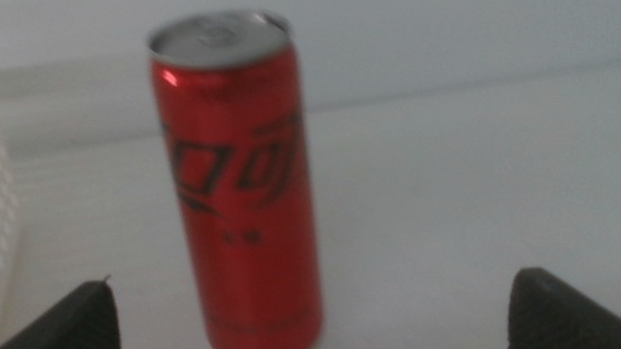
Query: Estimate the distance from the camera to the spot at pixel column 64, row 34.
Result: ~18 in
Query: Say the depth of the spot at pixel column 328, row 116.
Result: ~21 in
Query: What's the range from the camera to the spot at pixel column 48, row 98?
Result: ~19 in
